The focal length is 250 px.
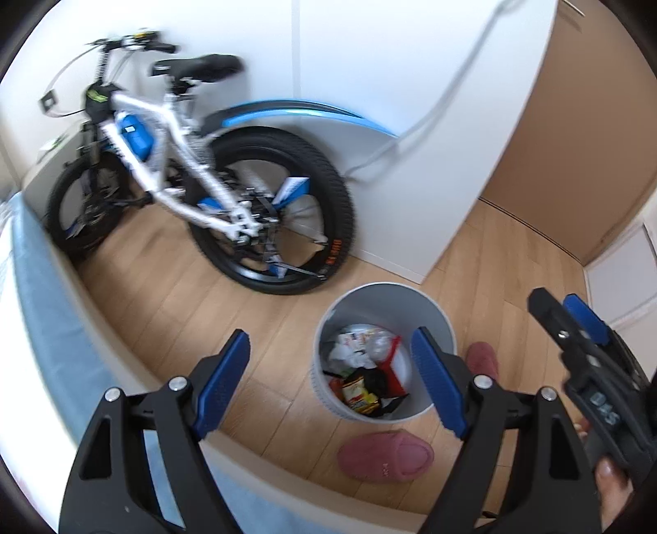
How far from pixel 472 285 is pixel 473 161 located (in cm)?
48.8

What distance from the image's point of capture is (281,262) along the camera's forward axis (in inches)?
24.13

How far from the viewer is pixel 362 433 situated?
1.661 feet

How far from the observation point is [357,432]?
50.8 centimetres

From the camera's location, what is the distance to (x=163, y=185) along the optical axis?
54.2cm

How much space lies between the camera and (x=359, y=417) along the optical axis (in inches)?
11.85

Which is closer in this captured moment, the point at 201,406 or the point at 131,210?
the point at 201,406

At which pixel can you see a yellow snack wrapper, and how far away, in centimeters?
(359, 394), 48.5 centimeters

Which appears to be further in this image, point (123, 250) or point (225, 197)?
point (123, 250)

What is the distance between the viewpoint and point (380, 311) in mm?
520

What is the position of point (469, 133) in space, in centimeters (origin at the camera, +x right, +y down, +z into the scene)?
(23.0, -22.0, 32.8)

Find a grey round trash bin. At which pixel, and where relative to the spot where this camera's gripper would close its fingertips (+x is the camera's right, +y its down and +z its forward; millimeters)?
(435, 325), offset (184, 67, 273)

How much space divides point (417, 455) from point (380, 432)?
114mm

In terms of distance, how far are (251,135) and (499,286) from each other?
33.88 inches

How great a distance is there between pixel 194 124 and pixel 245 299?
0.479 metres

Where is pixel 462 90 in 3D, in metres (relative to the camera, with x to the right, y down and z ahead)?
(0.202, -0.268, 0.275)

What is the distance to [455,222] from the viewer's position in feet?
1.621

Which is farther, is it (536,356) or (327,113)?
(536,356)

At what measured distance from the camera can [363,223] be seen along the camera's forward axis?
636 mm
